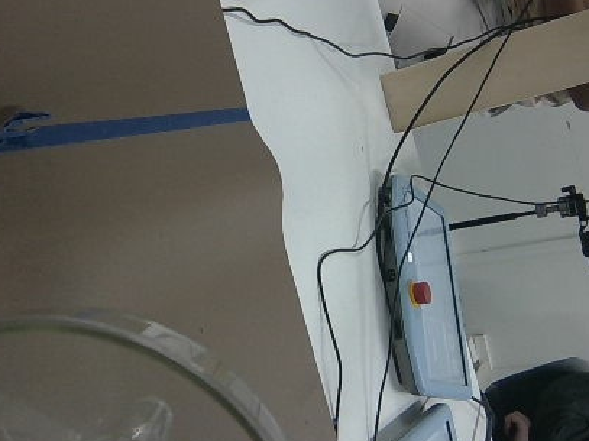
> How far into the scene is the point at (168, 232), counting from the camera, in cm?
I'd say 37.1 cm.
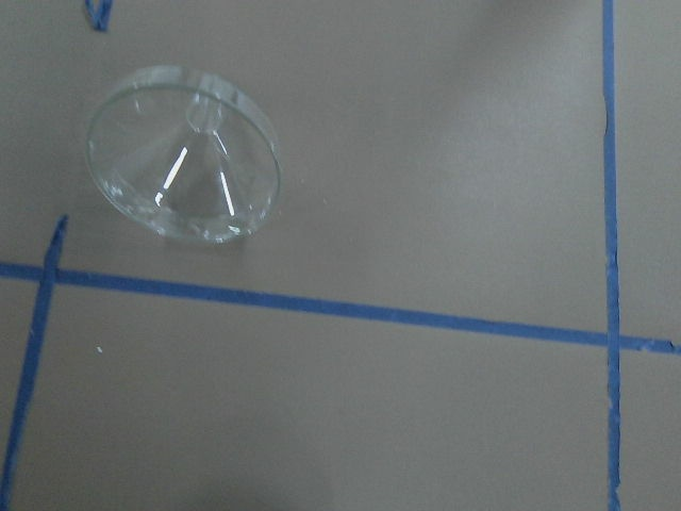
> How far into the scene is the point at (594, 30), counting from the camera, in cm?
I'd say 40.7 cm.
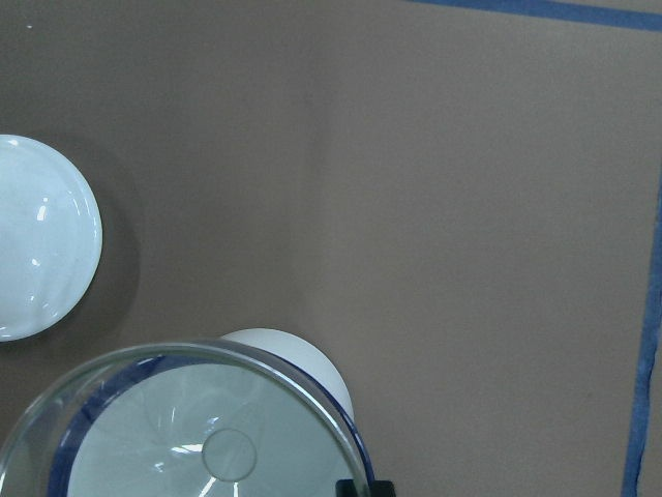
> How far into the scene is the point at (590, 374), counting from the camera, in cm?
I'd say 25.0 cm.
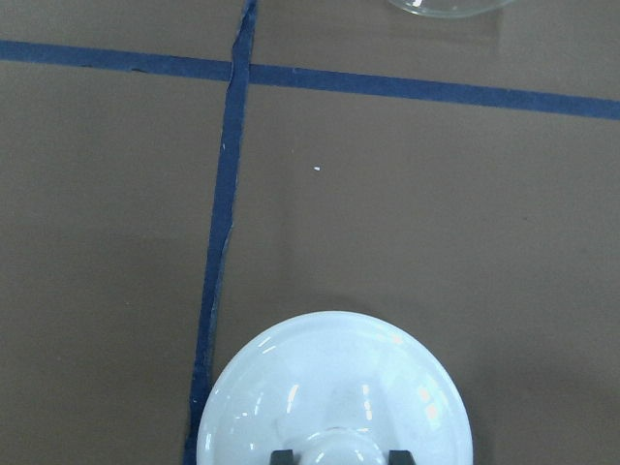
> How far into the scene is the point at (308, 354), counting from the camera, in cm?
I'd say 18.4 cm.
